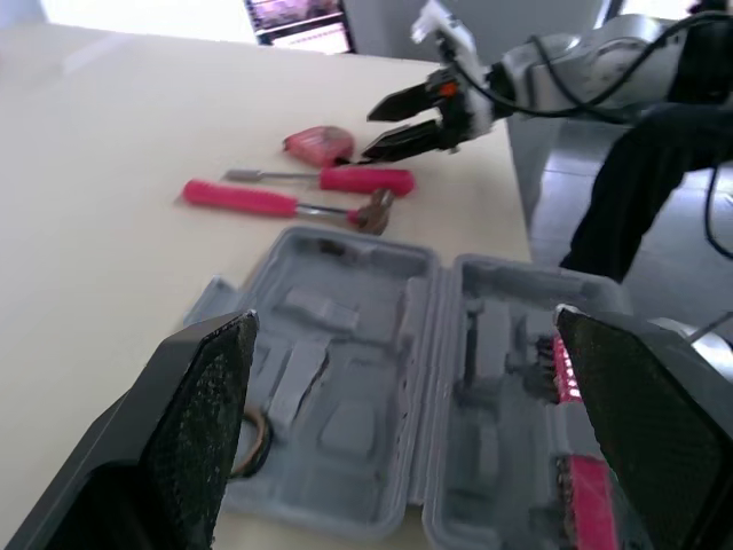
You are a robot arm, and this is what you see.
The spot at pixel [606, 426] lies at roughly 3.3 in from the camera.
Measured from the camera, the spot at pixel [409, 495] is 7.8 in away.
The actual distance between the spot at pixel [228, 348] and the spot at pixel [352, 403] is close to 6.5 in.
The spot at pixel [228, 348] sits 3.3 in from the camera.
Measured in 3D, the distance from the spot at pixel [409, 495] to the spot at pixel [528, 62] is 13.9 in.
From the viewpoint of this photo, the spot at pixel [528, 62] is 14.9 in away.
